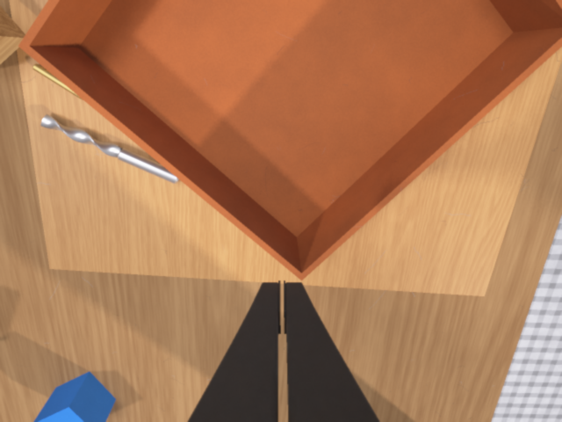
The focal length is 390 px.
The move that takes the tool tip to the block seen at (78, 402), in its own frame, is 147 mm to the left, 156 mm down and 95 mm forward.
From the end effector fingertips to the spot at pixel (397, 344) it is 201 mm.
From the fingertips, the distance to the drill bit seen at (111, 149) comes to 155 mm.
Getting the TCP in line with the tray seen at (295, 96) takes 8 mm to the right and 55 mm up.
To aim the arm at the spot at pixel (212, 345), jog it 53 mm to the left and 128 mm down.
For the TCP to aim directly at the spot at pixel (54, 8), the required in-plane correction is 98 mm to the left and 96 mm up.
The tray seen at (295, 96) sits 228 mm from the camera.
